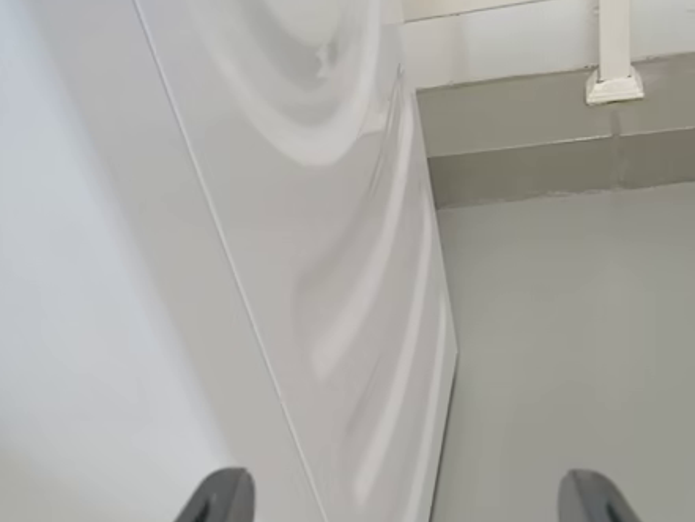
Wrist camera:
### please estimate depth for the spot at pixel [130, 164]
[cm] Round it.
23

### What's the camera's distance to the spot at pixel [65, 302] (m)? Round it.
0.24

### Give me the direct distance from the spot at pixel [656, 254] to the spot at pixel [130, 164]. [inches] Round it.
28

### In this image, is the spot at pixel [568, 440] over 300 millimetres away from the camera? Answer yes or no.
Yes.

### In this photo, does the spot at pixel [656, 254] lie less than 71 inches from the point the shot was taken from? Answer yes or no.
Yes.

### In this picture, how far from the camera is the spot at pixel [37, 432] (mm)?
284

